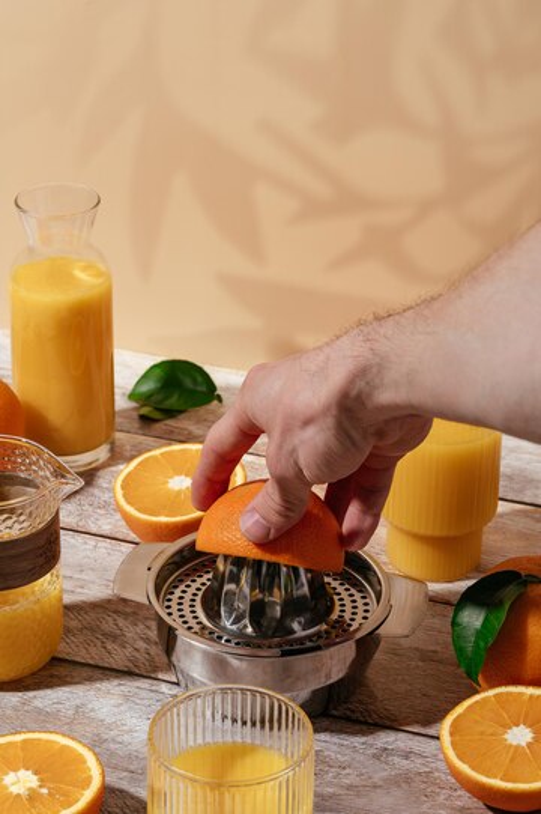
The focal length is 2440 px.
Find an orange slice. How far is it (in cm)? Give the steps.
Position in the image: (281, 549)
Opposite edges: (202, 521), (343, 548)
Apparent size = √((343 - 202)² + (548 - 521)²) = 144 px
True size ≈ 7.4 cm
Depth = focal length · true size / apparent size = 2440 · 7.4 / 144 = 125.4 cm
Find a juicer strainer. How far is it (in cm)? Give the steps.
Position in the image: (274, 655)
Opposite edges: (114, 592), (409, 634)
Apparent size = √((409 - 114)² + (634 - 592)²) = 298 px
True size ≈ 15.5 cm
Depth = focal length · true size / apparent size = 2440 · 15.5 / 298 = 126.9 cm
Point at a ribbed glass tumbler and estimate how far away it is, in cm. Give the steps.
Position in the image: (230, 754)
Opposite edges: (149, 754), (313, 754)
Apparent size = 313 - 149 = 164 px
True size ≈ 7.9 cm
Depth = focal length · true size / apparent size = 2440 · 7.9 / 164 = 117.5 cm
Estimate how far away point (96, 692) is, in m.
1.30
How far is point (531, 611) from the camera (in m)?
1.25
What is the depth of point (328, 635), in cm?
127.6
